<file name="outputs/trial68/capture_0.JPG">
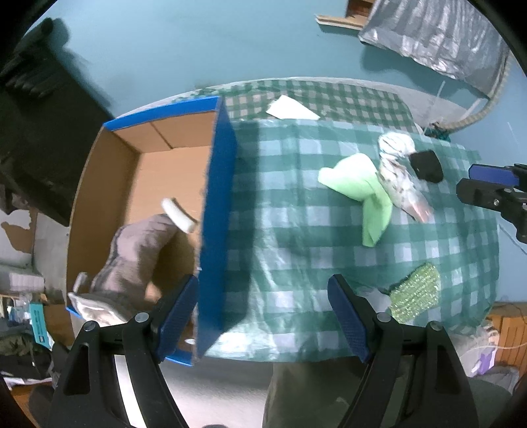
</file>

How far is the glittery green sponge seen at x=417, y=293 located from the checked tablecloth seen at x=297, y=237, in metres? 0.210m
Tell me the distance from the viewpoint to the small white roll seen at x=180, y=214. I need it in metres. 0.282m
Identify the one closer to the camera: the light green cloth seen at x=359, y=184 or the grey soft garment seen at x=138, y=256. the grey soft garment
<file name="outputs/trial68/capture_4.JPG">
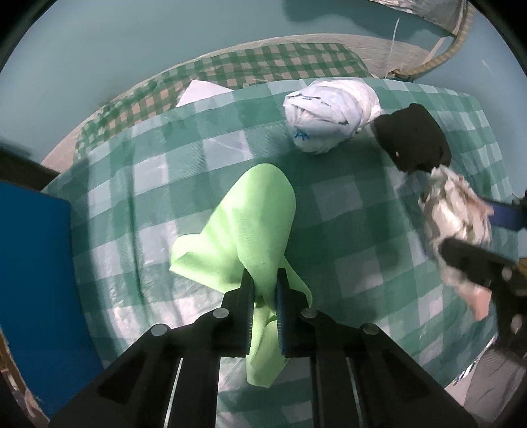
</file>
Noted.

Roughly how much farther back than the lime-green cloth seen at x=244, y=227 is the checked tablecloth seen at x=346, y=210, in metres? 0.024m
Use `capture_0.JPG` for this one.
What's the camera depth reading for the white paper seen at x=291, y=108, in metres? 0.697m
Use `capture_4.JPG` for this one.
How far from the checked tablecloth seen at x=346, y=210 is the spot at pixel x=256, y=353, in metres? 0.116m
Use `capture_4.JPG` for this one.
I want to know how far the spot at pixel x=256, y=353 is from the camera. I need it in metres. 0.109m
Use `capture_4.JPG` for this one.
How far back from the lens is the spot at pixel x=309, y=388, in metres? 0.120m
